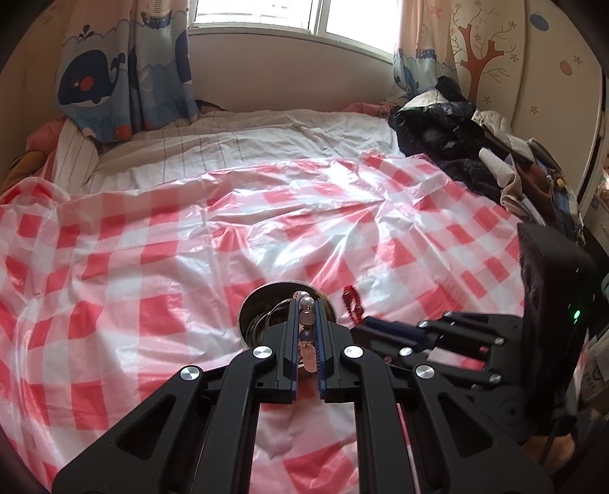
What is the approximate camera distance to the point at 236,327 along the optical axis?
0.821 ft

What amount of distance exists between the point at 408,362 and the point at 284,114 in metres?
0.877

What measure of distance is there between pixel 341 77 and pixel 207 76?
2.116ft

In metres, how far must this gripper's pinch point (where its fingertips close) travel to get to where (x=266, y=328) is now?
0.105

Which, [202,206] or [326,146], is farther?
[326,146]

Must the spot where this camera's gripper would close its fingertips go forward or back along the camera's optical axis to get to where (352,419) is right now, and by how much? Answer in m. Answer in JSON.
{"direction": "forward", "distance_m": 0.049}

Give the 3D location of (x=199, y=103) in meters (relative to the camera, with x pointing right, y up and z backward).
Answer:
(-0.418, 0.585, -0.751)

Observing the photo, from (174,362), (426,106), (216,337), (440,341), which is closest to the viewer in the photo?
(440,341)

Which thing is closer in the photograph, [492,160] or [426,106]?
[492,160]

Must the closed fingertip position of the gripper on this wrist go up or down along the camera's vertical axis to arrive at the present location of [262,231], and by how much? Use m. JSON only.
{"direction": "up", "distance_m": 0.061}

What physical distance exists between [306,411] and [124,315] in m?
0.231

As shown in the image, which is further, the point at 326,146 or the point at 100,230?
the point at 326,146

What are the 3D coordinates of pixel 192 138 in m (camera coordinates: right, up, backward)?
(-0.332, 0.327, -0.595)

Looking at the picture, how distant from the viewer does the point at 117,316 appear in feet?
0.680

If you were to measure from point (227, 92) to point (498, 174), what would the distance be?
1.026m

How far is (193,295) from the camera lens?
260 mm

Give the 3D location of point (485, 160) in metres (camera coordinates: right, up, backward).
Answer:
(0.555, 0.265, -0.518)

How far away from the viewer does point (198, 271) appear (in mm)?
282

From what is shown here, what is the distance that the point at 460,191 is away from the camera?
0.476 meters

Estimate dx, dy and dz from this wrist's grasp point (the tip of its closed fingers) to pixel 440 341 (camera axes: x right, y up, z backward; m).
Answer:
(0.101, -0.034, -0.010)

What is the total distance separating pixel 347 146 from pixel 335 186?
0.901 feet

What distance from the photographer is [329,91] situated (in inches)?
37.89

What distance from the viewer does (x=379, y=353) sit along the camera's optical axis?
13.8 cm

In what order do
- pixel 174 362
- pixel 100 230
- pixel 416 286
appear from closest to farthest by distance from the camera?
pixel 174 362, pixel 416 286, pixel 100 230

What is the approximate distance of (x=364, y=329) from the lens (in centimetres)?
15.7

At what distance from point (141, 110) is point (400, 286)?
91.3cm

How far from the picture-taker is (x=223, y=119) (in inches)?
29.68
